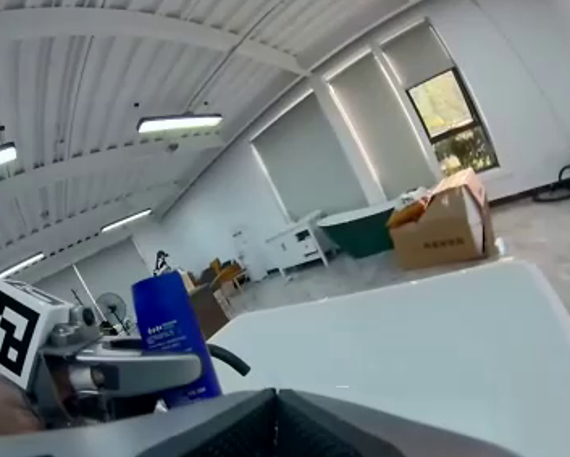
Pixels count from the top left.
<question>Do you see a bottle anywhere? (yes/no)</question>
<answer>Yes.</answer>
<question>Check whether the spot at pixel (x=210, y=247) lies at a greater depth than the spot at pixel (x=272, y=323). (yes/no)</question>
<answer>Yes.</answer>
